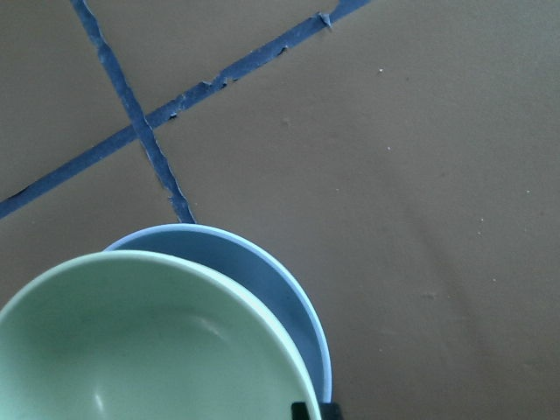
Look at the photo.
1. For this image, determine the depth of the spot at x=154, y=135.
Roughly 248 millimetres.
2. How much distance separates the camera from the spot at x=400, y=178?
Roughly 225 millimetres.
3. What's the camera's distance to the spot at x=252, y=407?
Roughly 184 millimetres.
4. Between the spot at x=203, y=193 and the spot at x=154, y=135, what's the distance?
Roughly 48 millimetres.
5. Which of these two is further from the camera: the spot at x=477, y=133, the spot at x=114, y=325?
The spot at x=477, y=133.
